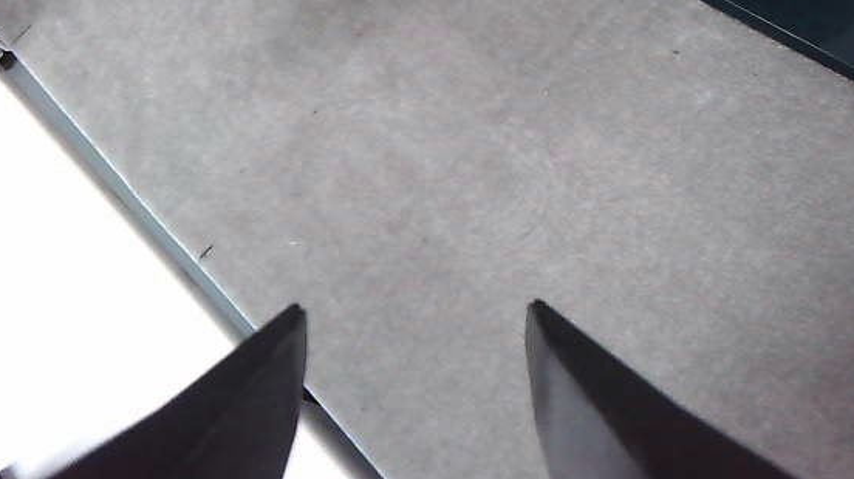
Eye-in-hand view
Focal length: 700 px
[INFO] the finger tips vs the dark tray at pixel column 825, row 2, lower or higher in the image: Lower.
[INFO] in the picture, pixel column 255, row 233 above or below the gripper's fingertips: Above.
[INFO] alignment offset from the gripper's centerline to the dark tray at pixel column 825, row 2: 178 mm to the right and 26 mm up.
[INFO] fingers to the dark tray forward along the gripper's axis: 203 mm.
